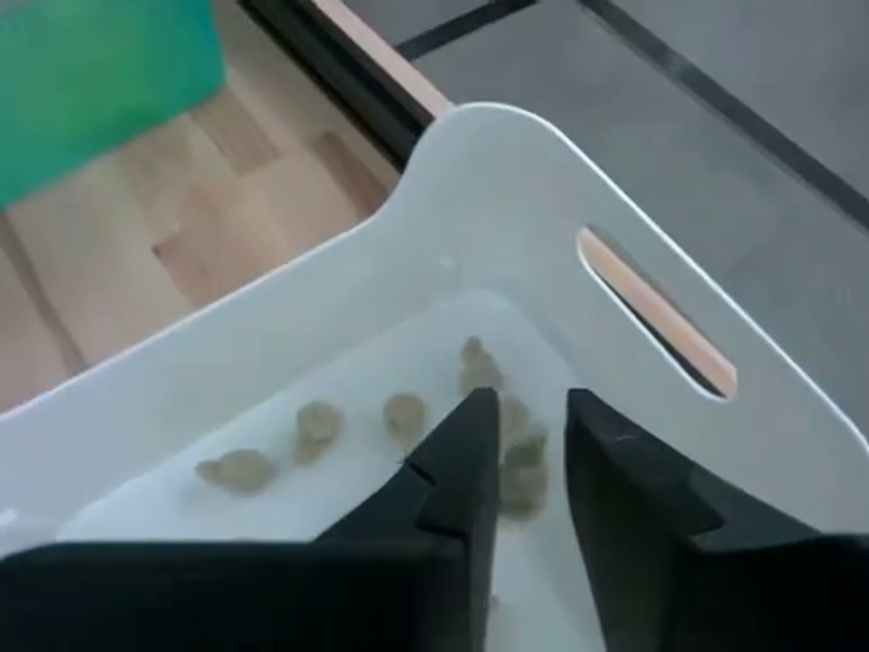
The approach depth from the fingertips to the white bin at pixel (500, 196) is about 2.9 inches.
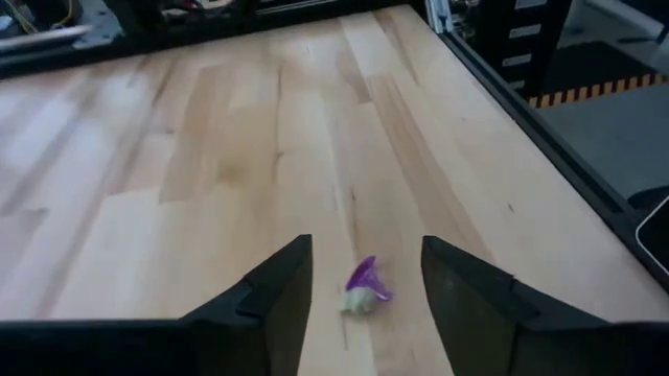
The approach depth from the fingertips to the tiny purple plastic funnel-shaped trinket is about 2.1 inches.
